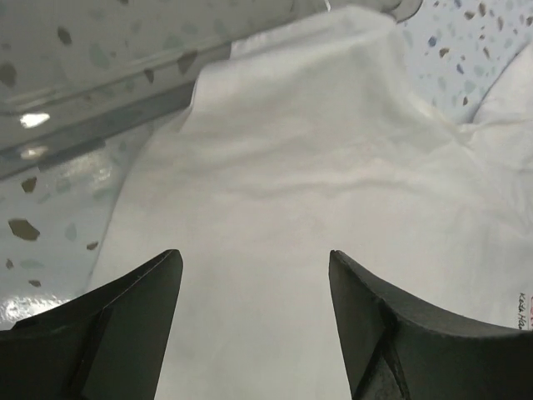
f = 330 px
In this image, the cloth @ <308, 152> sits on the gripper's right.
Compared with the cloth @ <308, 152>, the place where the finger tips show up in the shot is lower.
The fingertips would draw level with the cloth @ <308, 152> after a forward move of 17.7 centimetres.
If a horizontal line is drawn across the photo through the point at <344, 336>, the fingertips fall above it.
